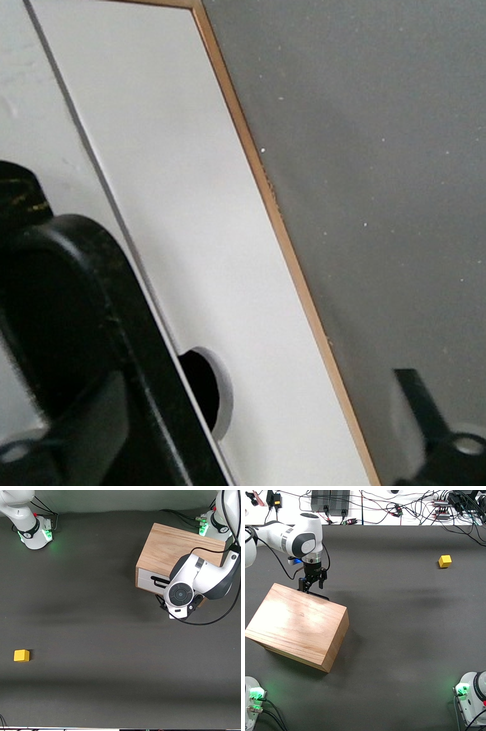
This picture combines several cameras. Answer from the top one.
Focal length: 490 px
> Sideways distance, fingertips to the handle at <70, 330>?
Left: 4.9 centimeters
